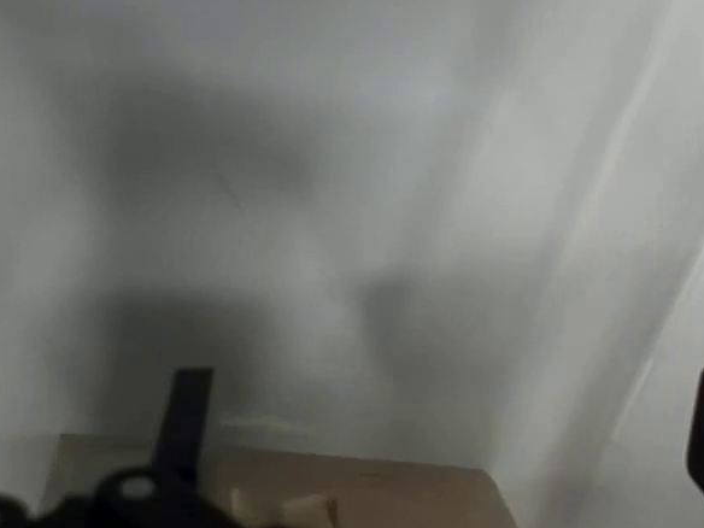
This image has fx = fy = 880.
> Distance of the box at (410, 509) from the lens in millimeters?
255 mm.
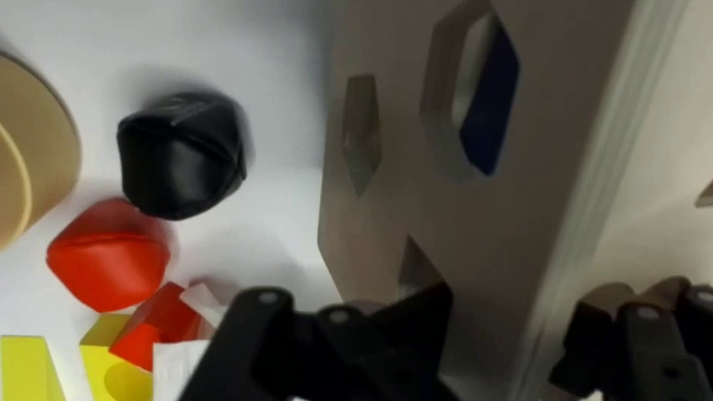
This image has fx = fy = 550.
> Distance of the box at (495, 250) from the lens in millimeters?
114 mm.
